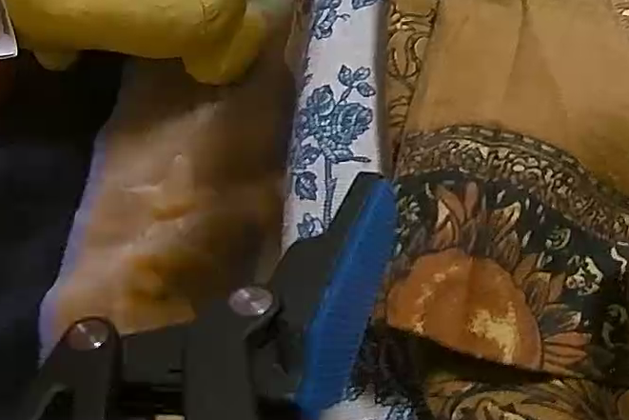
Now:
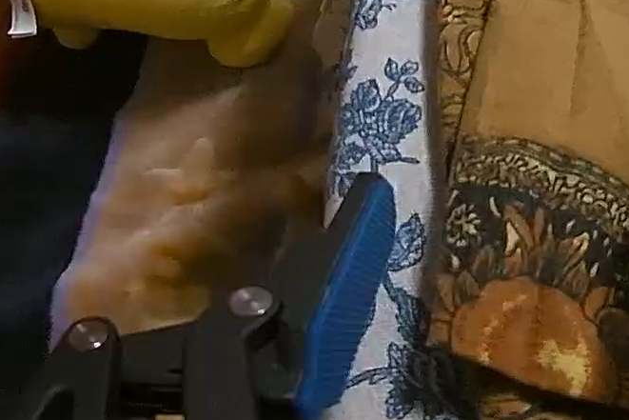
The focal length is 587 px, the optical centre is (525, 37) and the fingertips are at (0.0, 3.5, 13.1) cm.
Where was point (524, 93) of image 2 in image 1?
[465, 90]
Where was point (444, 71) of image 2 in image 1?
[392, 76]
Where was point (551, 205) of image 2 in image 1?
[484, 179]
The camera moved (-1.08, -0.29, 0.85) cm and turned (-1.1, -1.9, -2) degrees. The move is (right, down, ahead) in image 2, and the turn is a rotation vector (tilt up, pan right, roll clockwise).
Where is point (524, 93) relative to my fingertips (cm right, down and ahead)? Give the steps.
In image 1: (465, 90)
Lens distortion: small
Without the rotation = (465, 90) rotated by (1.1, 1.9, 2) degrees = (483, 77)
Disparity in x = 483 − 524 = -41 px
Pixels from centre = 483 − 525 = -42 px
Depth = (focal length × move right − pixels from centre × move ahead) ÷ disparity = (587 × (-1.08) − (-42) × 0.85) ÷ (-41) = (-633.96 − (-35.7)) ÷ (-41) = -598.26 ÷ (-41) = 14.6 cm
Right of the camera = (x − centre x) × depth ÷ focal length = (524 − 525) × 14.6 ÷ 587 = 0.0 cm
Down from the camera = (y − centre y) × depth ÷ focal length = (93 − 37) × 14.6 ÷ 587 = 1.4 cm
Offset = (right, down, depth) − fingertips = (0.0, 1.4, 14.6) − (0.0, 3.5, 13.1) = (0.0, -2.1, 1.5) cm
If I closed now, would that point be between the fingertips? no
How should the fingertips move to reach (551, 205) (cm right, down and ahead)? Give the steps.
In image 1: (484, 179)
Lens distortion: small
Without the rotation = (484, 179) rotated by (1.1, 1.9, 2) degrees = (499, 166)
Disparity in x = 499 − 551 = -52 px
Pixels from centre = 499 − 525 = -26 px
Depth = (focal length × move right − pixels from centre × move ahead) ÷ disparity = (587 × (-1.08) − (-26) × 0.85) ÷ (-52) = (-633.96 − (-22.1)) ÷ (-52) = -611.86 ÷ (-52) = 11.8 cm
Right of the camera = (x − centre x) × depth ÷ focal length = (551 − 525) × 11.8 ÷ 587 = 0.5 cm
Down from the camera = (y − centre y) × depth ÷ focal length = (205 − 37) × 11.8 ÷ 587 = 3.4 cm
Offset = (right, down, depth) − fingertips = (0.5, 3.4, 11.8) − (0.0, 3.5, 13.1) = (0.5, -0.1, -1.3) cm
If I closed now, would that point be between the fingertips? yes
